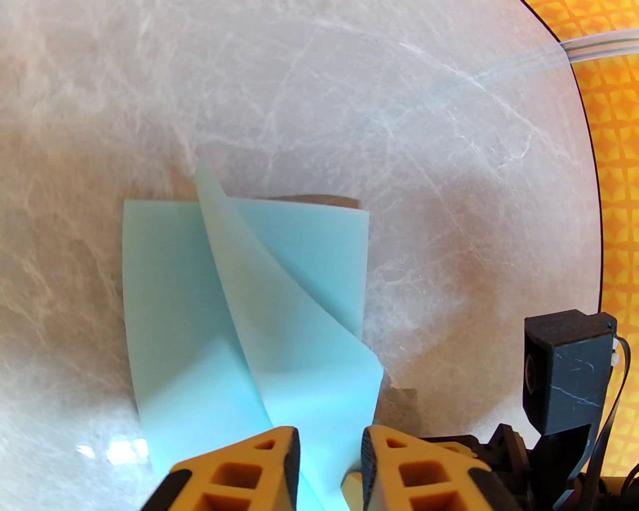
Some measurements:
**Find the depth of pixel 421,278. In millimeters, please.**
About 170 mm.

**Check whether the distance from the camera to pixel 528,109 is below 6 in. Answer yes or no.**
No

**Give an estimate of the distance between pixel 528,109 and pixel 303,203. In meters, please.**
Somewhere around 0.262 m.

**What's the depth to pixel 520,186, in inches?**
Somewhere near 8.8 in.

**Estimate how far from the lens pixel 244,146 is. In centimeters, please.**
About 12.1 cm from the camera.

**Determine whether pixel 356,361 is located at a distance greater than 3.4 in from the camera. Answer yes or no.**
Yes

